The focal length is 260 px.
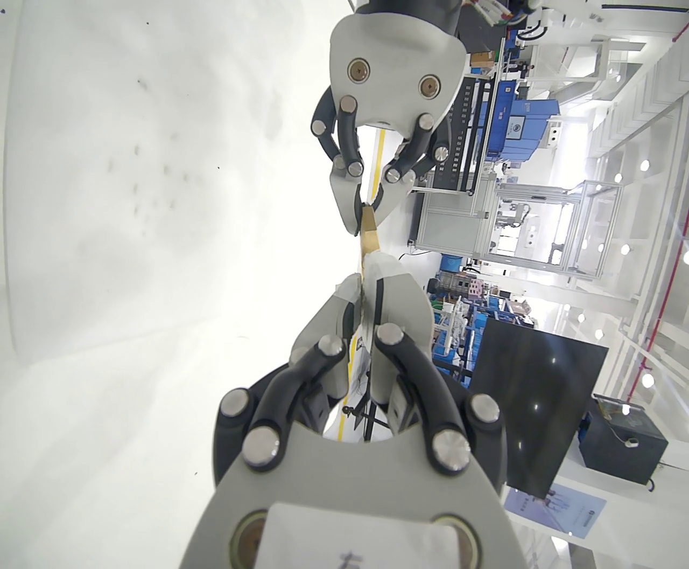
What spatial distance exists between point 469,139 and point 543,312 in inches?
214.62

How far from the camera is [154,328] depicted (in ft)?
0.773

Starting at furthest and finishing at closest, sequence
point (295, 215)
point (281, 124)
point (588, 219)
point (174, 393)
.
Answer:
point (588, 219) > point (295, 215) > point (281, 124) > point (174, 393)

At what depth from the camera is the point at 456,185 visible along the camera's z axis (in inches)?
96.44

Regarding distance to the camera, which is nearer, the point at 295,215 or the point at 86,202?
the point at 86,202

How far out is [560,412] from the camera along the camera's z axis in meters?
1.747

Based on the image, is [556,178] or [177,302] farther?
[556,178]

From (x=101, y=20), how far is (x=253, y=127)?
148mm

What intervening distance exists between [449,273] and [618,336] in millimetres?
3878

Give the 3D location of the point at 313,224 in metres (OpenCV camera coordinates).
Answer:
(-0.056, -0.077, 0.414)

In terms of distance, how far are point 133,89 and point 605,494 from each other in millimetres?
3786

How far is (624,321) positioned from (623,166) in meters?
3.396

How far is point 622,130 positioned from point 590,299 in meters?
3.740

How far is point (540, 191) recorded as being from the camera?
243.7 centimetres

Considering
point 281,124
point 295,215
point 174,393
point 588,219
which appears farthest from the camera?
point 588,219

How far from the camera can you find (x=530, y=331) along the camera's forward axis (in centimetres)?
178.5

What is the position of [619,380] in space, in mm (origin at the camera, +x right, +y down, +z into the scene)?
(5467, 2194, 4796)

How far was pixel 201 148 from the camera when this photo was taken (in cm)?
23.8

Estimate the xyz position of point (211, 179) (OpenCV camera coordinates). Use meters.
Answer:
(-0.139, -0.094, 0.252)

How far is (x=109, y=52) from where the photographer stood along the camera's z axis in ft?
0.527

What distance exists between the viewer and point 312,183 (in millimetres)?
390

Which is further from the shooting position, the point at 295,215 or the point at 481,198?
the point at 481,198

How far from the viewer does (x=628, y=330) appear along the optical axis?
4.830 metres
